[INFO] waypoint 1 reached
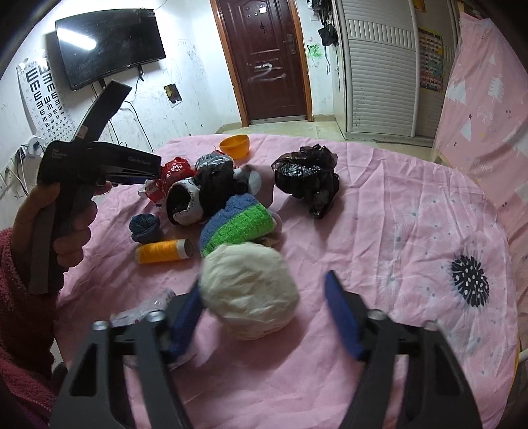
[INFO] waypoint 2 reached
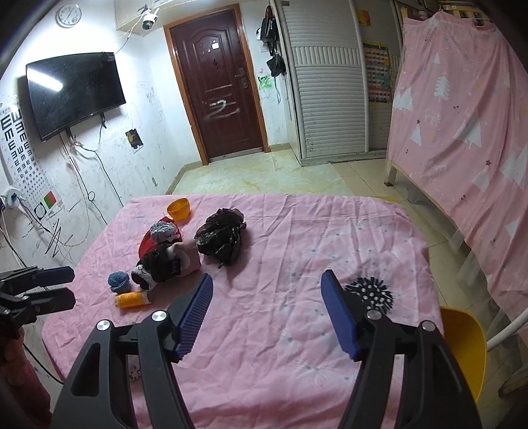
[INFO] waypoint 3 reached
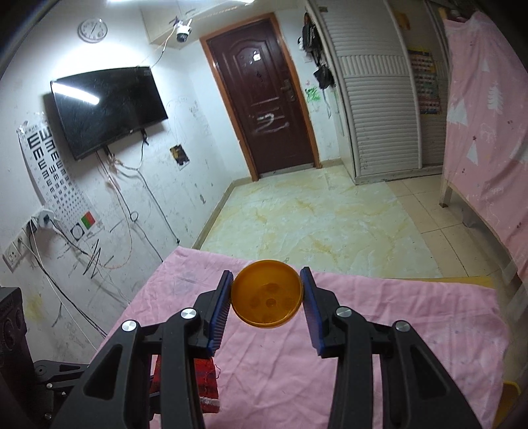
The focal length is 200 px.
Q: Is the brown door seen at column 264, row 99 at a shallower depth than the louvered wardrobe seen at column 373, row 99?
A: No
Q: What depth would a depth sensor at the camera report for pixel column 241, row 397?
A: Roughly 0.152 m
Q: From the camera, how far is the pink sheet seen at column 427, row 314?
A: Roughly 0.154 m
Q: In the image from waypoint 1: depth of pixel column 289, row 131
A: Roughly 2.061 m
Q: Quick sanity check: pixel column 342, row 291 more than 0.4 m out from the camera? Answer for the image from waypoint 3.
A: No
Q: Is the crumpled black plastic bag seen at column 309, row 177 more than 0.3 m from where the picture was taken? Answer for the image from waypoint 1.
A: No
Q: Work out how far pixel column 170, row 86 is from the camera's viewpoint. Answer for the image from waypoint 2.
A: Roughly 1.799 m
